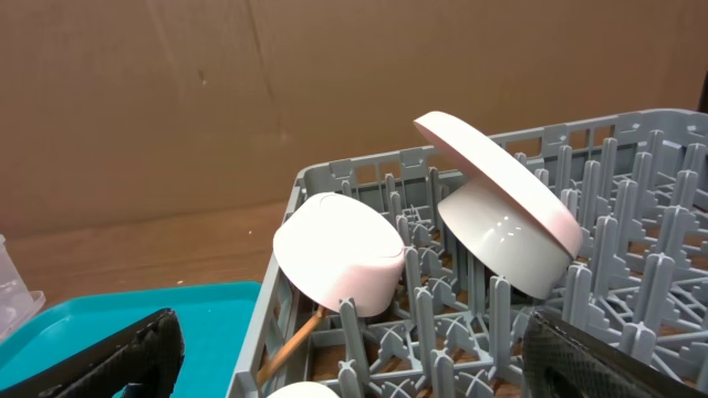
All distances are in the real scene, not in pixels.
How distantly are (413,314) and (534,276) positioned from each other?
10.3 cm

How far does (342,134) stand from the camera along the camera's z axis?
58.9 centimetres

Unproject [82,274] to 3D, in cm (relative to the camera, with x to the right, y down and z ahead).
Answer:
(-39.8, 11.4, 52.6)

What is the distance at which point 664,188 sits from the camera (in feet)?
1.420

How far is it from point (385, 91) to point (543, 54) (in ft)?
0.781

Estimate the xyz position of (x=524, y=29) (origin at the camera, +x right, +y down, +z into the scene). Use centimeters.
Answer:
(25.1, -24.3, 51.3)

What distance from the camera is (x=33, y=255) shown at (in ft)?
2.020

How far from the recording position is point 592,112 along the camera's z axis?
56.0 centimetres

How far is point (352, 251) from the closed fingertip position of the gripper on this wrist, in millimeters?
180

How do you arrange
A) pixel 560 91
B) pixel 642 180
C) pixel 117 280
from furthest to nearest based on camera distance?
pixel 560 91 > pixel 117 280 > pixel 642 180

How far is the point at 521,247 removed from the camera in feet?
0.846

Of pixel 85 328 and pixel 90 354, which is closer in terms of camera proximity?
pixel 90 354

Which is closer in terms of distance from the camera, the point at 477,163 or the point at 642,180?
the point at 477,163

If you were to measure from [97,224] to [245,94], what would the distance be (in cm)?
40.3

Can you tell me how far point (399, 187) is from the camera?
19.11 inches

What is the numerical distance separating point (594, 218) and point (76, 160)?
0.796 m

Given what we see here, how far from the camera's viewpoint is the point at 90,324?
0.412 meters

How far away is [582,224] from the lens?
1.321 ft

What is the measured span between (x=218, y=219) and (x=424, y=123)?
0.446m

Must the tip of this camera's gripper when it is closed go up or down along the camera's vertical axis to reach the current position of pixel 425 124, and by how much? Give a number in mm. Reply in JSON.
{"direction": "up", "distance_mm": 96}

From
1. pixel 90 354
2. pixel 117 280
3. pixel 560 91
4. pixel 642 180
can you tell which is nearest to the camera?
pixel 90 354

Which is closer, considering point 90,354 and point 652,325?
point 90,354

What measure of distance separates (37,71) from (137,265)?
35.2 centimetres

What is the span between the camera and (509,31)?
0.515 m

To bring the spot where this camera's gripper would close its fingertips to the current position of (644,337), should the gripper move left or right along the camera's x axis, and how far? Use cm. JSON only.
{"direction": "right", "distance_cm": 15.4}

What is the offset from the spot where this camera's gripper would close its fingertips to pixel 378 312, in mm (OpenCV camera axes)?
(23, 60, 202)

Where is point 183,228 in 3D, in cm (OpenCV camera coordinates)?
(-28.8, 5.3, 61.5)
